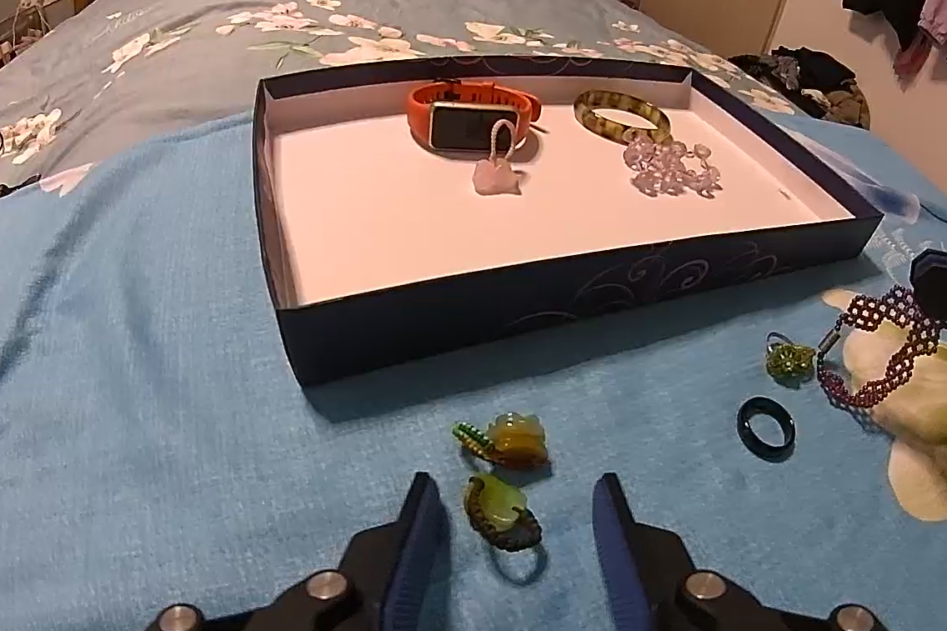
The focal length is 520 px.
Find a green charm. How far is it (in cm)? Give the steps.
Pixel: (501, 508)
Edges: (468, 483), (536, 546)
Apparent size = √((536 − 468)² + (546 − 483)²) = 93 px
Physical size ≈ 2.3 cm
Depth = focal length × physical size / apparent size = 520 × 2.3 / 93 = 12.9 cm
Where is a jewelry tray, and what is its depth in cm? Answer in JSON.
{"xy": [578, 314], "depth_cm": 17.4}
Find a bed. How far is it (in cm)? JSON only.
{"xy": [92, 405], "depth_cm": 12.4}
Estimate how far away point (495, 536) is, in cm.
12.1
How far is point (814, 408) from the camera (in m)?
0.170
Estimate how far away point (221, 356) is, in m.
0.146
